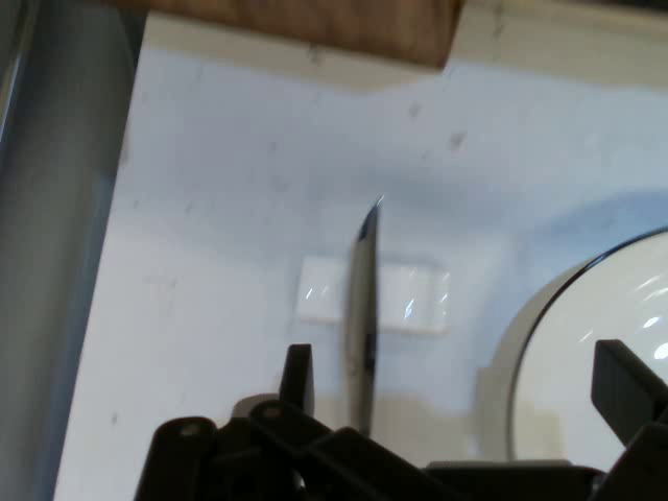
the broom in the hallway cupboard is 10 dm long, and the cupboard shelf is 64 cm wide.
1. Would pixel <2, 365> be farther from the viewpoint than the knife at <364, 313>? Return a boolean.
True
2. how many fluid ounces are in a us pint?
16 us fluid ounces
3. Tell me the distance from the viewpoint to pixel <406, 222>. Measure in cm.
32.4 centimetres.
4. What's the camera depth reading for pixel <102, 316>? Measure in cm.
34.8 centimetres.
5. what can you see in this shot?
there's a knife-like metal blade, a small pale glossy rectangle, a round white dish with a dark rim, a brown wooden piece and a black gripper on or over a white surface.
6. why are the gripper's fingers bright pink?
they aren't pink, they're black
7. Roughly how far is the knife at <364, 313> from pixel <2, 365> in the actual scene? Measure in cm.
37.6 centimetres.
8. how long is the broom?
the broom is 10 dm long.
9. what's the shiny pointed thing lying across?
it's lying across a small pale glossy rectangle on the white surface.
